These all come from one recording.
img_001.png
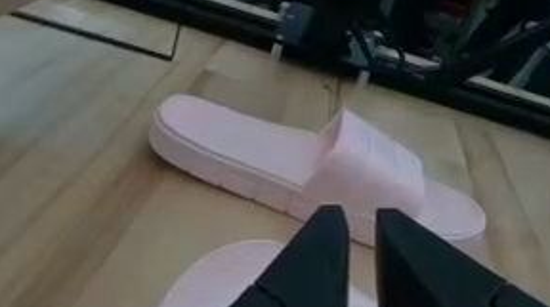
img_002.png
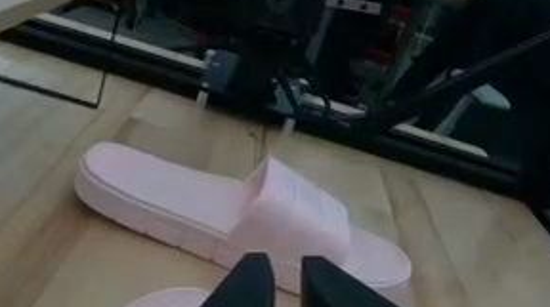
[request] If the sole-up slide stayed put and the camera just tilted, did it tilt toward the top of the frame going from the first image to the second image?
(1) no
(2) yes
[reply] (2) yes
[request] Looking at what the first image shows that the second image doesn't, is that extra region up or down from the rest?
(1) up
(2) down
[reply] (2) down
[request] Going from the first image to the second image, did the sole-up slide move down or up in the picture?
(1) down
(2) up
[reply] (1) down
